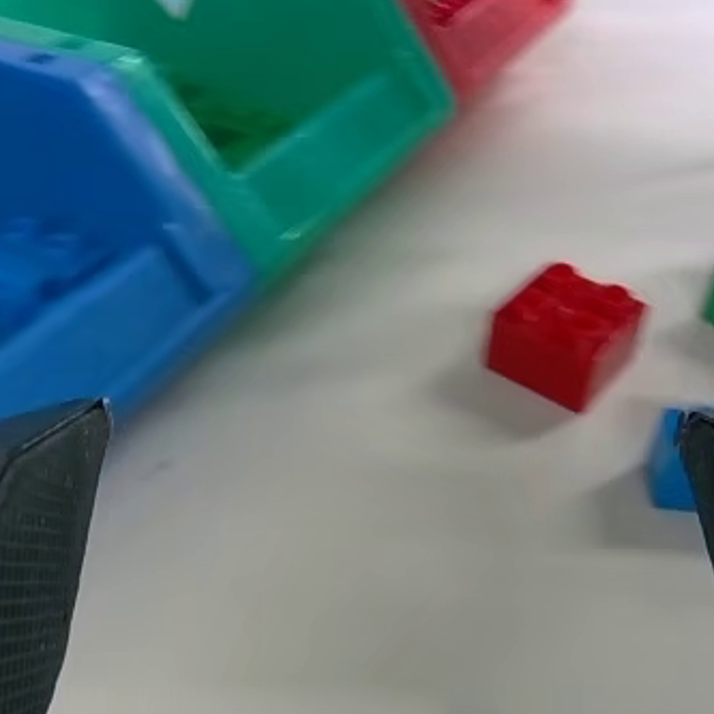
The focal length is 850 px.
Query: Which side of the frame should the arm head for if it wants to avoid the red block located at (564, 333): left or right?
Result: Left
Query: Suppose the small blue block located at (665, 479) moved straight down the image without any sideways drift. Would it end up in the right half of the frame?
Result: Yes
